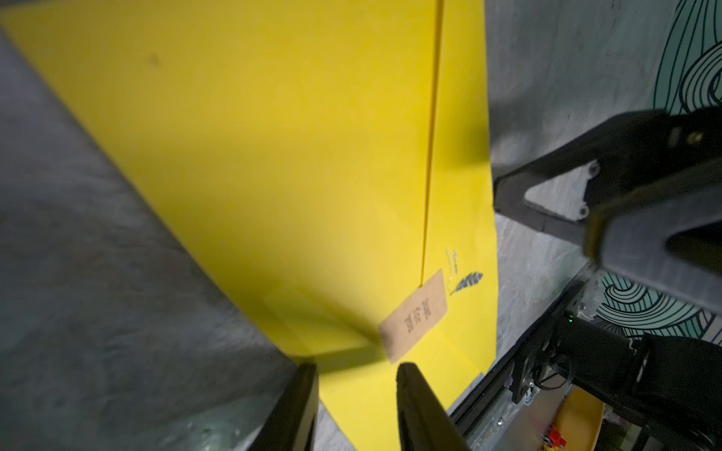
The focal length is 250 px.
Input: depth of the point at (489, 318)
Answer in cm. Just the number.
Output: 19.1
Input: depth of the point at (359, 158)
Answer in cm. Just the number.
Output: 8.1
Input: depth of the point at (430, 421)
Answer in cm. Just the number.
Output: 6.4
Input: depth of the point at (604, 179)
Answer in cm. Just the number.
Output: 13.1
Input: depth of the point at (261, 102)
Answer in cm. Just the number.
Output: 6.2
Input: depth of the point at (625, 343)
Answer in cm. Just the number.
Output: 27.0
